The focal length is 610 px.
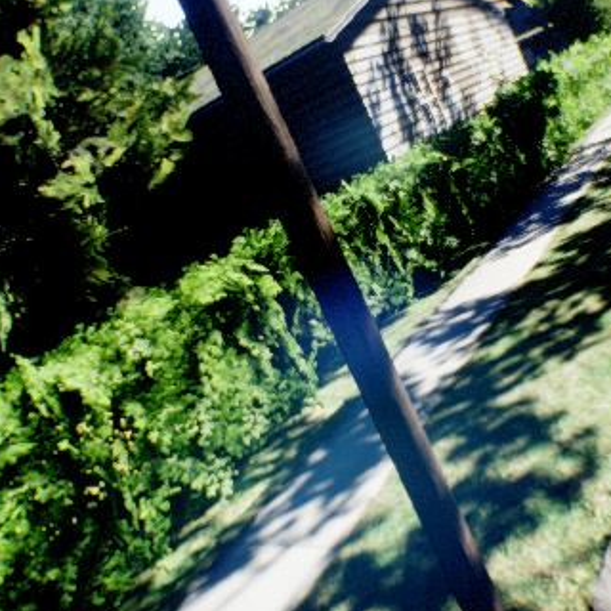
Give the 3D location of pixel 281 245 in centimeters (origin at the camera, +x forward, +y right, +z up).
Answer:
(760, -27, 79)

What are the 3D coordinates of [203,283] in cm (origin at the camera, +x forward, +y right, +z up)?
(639, -101, 27)

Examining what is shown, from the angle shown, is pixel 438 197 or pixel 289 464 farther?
pixel 438 197

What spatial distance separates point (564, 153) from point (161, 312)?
40.7ft

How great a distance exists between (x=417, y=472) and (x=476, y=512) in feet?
5.32

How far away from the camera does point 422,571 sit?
403 centimetres

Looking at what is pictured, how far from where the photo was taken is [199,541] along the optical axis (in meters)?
5.96

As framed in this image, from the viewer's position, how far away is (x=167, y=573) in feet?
18.8

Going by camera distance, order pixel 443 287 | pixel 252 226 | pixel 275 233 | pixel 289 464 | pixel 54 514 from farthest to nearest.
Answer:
pixel 252 226 → pixel 443 287 → pixel 275 233 → pixel 289 464 → pixel 54 514

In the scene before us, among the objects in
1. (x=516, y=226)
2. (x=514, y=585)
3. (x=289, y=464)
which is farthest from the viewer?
(x=516, y=226)

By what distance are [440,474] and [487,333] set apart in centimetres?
420

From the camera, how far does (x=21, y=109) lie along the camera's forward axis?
11.4 m

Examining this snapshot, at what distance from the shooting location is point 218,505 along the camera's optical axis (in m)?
6.43

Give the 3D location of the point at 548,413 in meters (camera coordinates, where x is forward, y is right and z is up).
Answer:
(4.89, 1.97, -0.84)

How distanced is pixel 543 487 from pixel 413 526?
94 cm

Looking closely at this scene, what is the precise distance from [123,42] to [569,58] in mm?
27540

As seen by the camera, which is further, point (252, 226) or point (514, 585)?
point (252, 226)

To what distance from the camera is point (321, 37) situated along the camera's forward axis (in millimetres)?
9971

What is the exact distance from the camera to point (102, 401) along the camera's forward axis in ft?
17.7

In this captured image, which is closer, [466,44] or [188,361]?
[188,361]

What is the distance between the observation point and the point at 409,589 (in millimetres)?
3961

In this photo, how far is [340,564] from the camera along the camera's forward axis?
14.8ft

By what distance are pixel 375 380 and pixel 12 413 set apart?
140 inches
